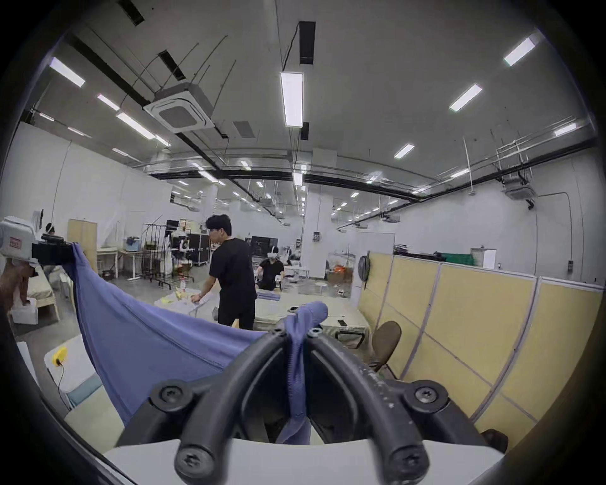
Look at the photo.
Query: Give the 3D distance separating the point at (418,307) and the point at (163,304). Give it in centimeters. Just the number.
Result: 252
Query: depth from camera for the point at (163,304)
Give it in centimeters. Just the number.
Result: 130
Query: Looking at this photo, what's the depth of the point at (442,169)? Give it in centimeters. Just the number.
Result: 553
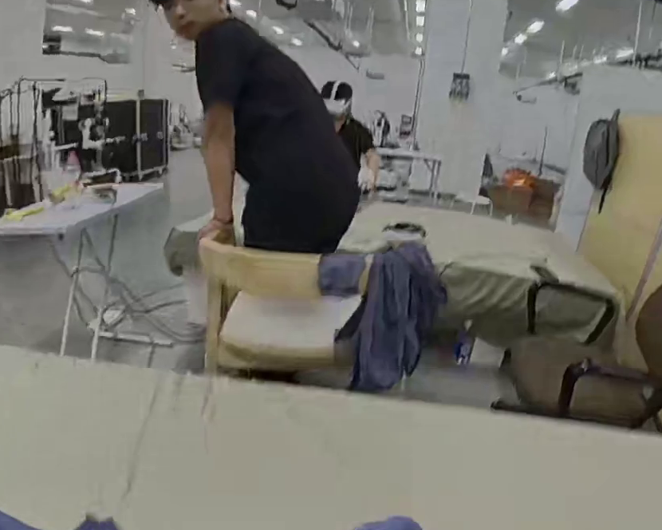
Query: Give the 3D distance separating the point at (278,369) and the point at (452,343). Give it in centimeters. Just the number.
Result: 102
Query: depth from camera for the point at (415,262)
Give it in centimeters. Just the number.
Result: 103
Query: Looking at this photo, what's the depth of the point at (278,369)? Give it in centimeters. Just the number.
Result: 116
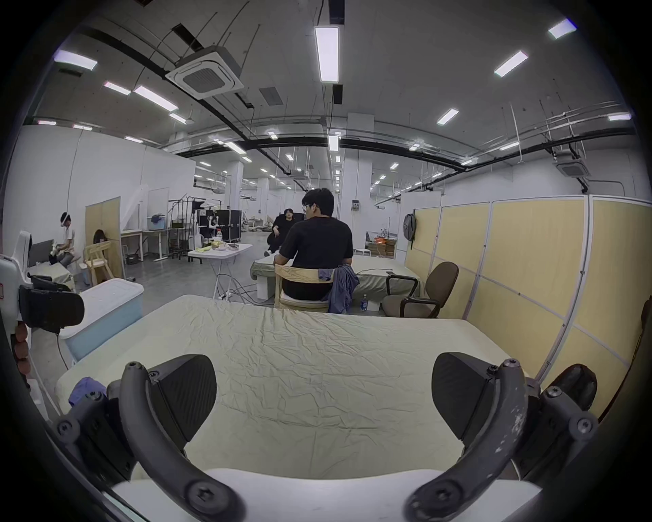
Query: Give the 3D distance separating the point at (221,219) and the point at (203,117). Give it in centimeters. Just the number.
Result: 410
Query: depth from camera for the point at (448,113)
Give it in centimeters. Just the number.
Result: 415
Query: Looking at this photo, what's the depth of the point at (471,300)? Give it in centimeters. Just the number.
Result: 140
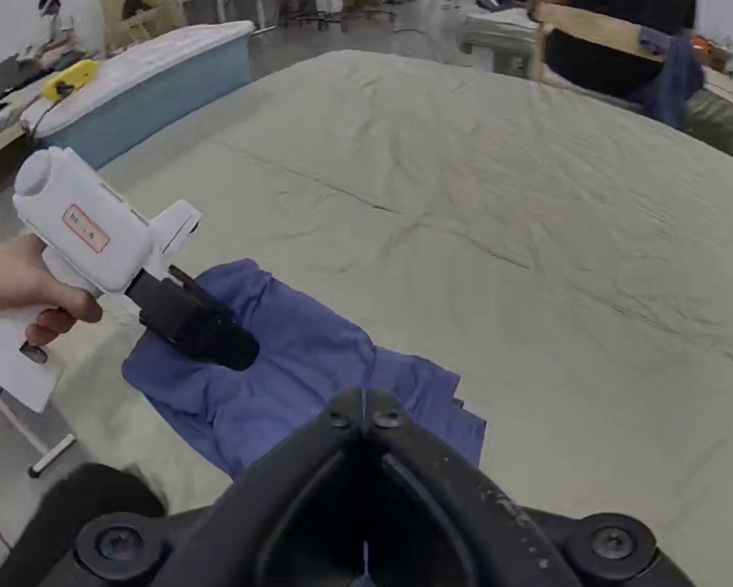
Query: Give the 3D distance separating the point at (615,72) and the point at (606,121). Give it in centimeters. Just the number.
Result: 39
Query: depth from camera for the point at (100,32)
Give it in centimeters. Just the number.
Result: 240
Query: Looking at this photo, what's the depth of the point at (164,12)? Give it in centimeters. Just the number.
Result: 205
